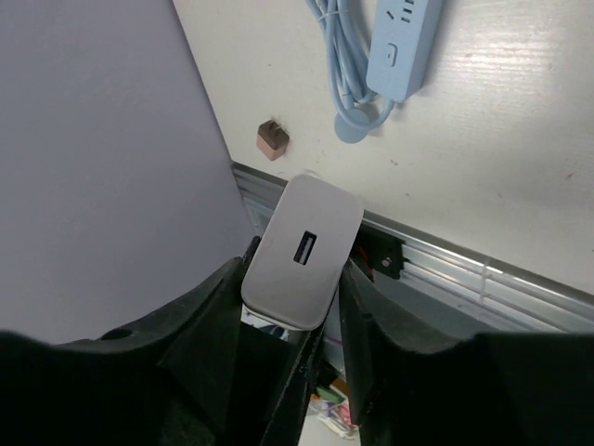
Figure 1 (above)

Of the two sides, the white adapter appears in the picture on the right.
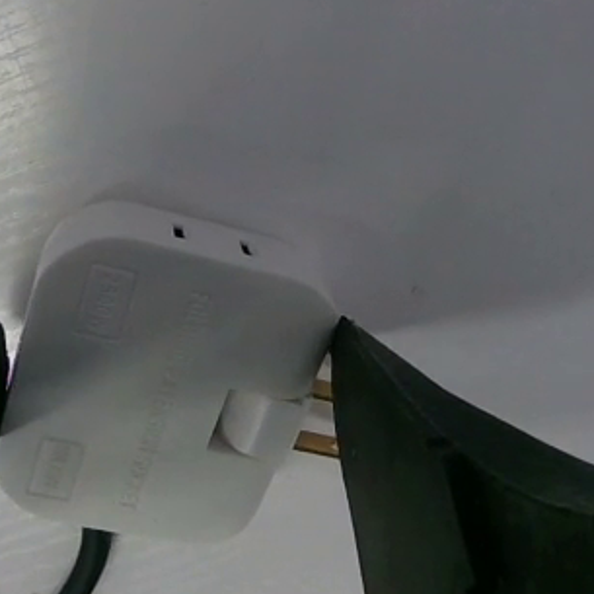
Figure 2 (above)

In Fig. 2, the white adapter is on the left.
